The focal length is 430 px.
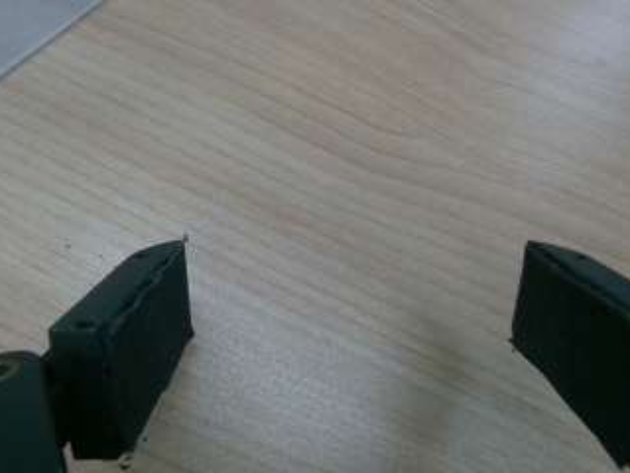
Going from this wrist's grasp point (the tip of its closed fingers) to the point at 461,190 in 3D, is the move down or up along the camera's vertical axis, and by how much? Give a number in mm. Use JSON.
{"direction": "up", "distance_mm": 23}

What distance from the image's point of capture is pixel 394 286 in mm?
129

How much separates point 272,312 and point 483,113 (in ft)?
0.383

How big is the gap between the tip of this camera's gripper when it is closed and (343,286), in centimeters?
1.6

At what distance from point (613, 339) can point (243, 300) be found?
3.34 inches

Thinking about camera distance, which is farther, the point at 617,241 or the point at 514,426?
the point at 617,241

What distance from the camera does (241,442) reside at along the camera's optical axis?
103 millimetres

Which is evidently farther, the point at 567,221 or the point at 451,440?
the point at 567,221

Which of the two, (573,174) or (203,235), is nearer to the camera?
(203,235)

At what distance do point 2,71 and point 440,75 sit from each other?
157mm

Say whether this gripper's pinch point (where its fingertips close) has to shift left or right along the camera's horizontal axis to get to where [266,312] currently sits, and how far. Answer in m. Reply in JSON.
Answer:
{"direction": "left", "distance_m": 0.022}

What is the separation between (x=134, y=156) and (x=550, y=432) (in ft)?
0.477

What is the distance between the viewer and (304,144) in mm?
147

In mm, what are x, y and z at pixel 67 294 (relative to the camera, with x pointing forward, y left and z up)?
(111, 65, -15)

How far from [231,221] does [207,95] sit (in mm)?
50

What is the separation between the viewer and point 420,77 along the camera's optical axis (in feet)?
0.564

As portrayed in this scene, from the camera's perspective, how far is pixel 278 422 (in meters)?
0.107

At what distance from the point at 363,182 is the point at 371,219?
14 millimetres

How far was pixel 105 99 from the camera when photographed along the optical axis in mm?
140

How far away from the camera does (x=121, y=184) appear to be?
0.420ft

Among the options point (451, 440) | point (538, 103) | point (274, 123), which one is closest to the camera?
point (451, 440)

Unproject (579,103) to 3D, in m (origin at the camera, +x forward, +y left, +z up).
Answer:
(0.183, -0.114, 0.057)

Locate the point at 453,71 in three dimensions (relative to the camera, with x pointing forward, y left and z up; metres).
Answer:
(0.177, -0.058, 0.068)

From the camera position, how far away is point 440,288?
13.1 cm

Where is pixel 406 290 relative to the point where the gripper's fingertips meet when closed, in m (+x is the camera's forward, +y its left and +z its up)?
(0.017, -0.019, -0.010)

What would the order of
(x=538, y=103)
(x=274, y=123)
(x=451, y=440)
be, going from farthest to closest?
(x=538, y=103)
(x=274, y=123)
(x=451, y=440)

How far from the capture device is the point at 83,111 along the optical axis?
0.448 feet
